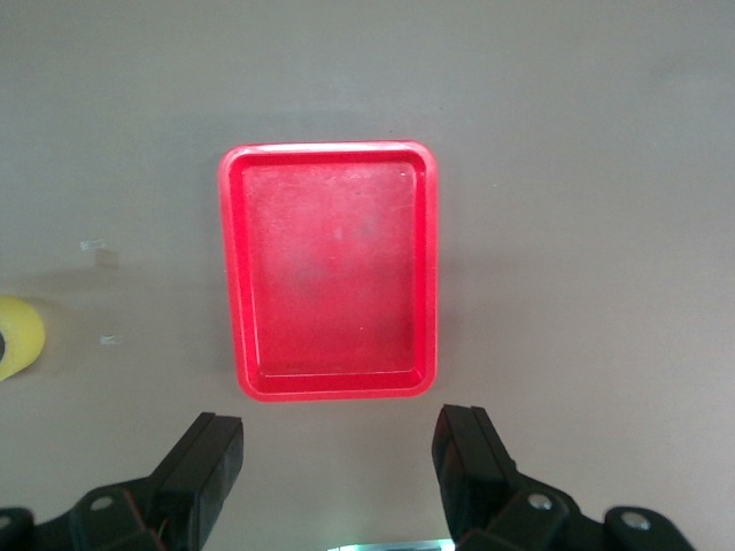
**Depth reading at the tape near 17,336?**
55.5 centimetres

**Could you work out the distance between the tape near 17,336 and the surface at 416,22?**
63.0 centimetres

**What's the range from the camera to the surface at 306,28?**
52.8 centimetres

**Let me know how far beyond the surface at 467,529 the surface at 85,192 sits along the viewing direction.**
38.8 centimetres

**depth of the surface at 354,297**
59.8 centimetres

**What's the distance to the surface at 416,22 from the camera position?**
53.0 centimetres

